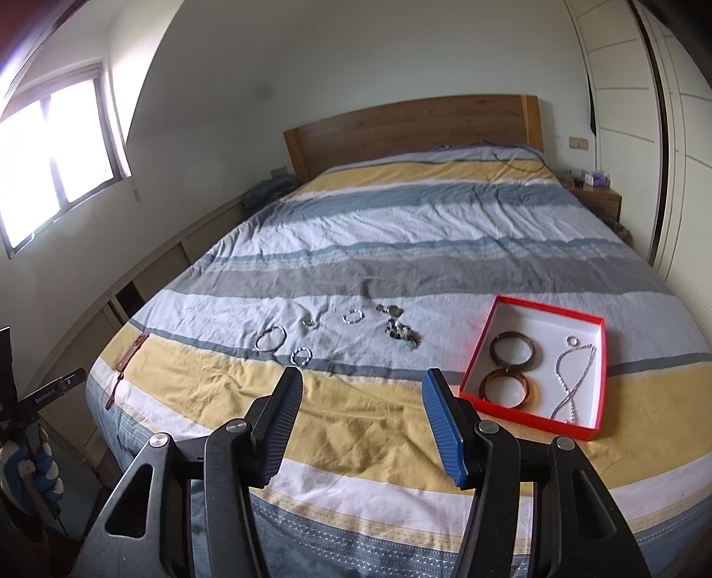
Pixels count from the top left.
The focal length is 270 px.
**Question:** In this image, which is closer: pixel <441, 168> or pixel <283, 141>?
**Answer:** pixel <441, 168>

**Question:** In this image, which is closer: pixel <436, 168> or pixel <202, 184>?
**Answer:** pixel <436, 168>

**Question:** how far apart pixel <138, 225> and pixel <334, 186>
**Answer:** 1.25 m

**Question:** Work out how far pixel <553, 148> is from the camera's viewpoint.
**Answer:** 1.35 m

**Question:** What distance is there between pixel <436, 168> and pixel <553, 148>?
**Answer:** 1.00 m

